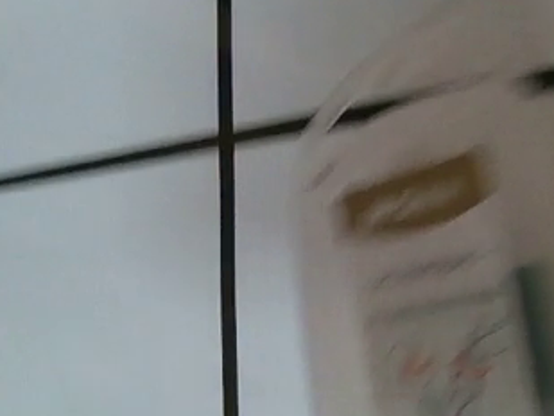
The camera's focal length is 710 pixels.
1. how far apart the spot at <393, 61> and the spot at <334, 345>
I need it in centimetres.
5.2
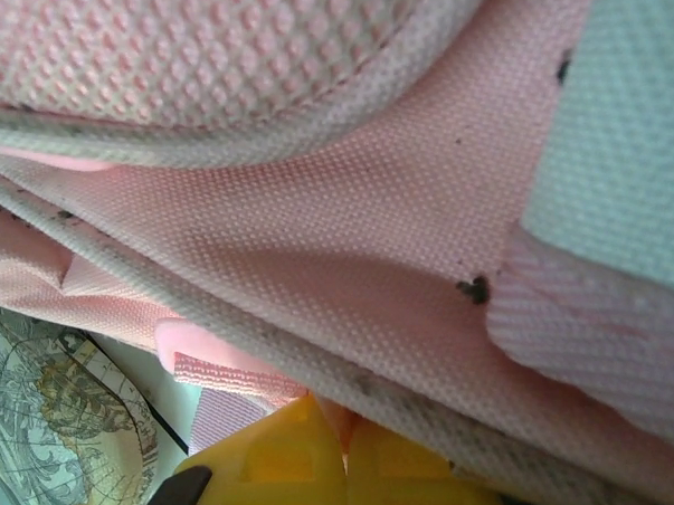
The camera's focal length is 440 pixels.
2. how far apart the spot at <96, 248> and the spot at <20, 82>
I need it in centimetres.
2.6
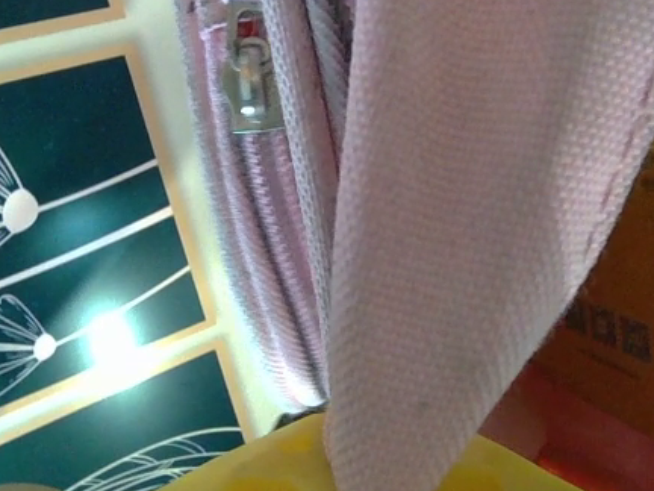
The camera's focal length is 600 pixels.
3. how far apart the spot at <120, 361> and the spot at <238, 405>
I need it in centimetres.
17.1
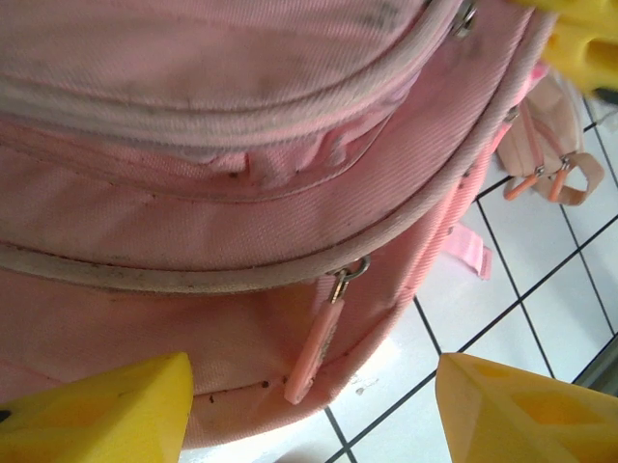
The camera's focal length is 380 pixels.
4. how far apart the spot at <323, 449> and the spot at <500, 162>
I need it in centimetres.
27.9
